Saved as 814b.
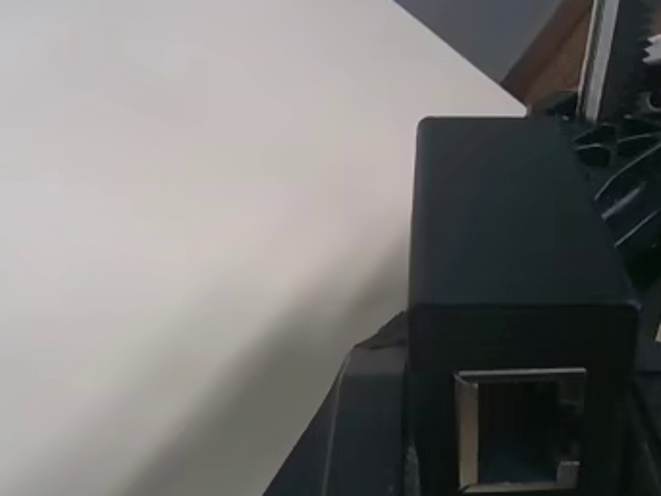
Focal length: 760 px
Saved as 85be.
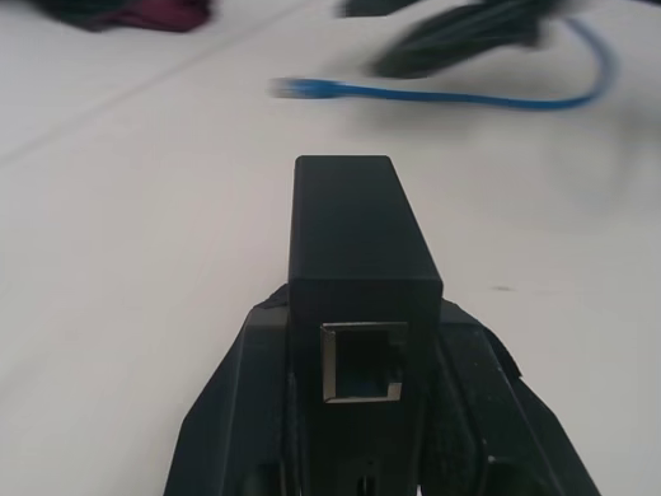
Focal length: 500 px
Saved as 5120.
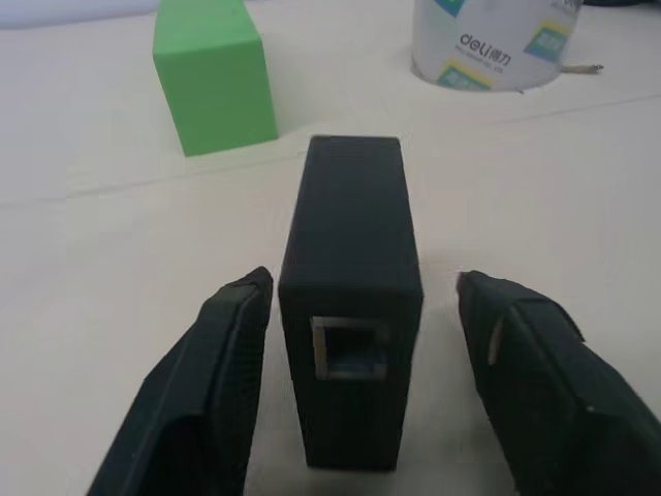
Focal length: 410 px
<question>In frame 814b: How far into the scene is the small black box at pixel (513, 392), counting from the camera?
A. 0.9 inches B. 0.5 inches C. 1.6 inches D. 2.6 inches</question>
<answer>D. 2.6 inches</answer>
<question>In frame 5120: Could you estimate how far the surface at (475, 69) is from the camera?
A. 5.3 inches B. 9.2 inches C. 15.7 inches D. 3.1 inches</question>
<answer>B. 9.2 inches</answer>
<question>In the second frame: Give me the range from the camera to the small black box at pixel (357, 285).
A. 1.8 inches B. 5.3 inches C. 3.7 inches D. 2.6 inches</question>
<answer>D. 2.6 inches</answer>
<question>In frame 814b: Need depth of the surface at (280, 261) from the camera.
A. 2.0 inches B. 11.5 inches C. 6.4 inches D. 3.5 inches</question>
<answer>B. 11.5 inches</answer>
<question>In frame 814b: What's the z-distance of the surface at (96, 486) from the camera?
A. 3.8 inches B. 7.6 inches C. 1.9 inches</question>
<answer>B. 7.6 inches</answer>
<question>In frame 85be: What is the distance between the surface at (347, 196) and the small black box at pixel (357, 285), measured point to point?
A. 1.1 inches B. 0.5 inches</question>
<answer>A. 1.1 inches</answer>
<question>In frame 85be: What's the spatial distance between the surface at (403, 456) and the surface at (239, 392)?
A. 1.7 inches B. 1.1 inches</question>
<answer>B. 1.1 inches</answer>
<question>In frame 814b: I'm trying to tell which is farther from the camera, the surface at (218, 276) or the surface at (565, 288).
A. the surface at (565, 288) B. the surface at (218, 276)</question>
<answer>B. the surface at (218, 276)</answer>
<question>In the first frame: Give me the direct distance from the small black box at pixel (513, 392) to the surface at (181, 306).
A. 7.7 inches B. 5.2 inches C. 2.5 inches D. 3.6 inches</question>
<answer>A. 7.7 inches</answer>
